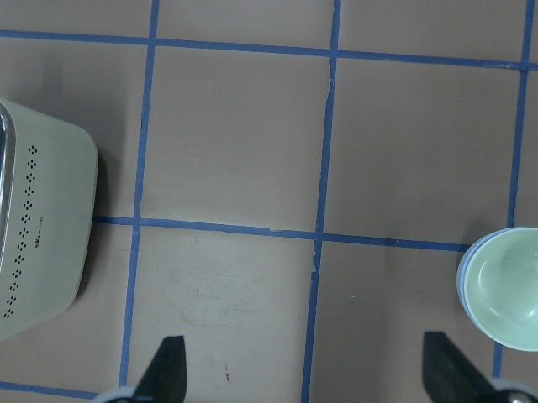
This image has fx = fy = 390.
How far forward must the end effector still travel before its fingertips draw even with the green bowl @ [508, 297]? Around 31.7 cm
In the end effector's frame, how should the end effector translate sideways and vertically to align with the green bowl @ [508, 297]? 28.0 cm right / 9.6 cm down
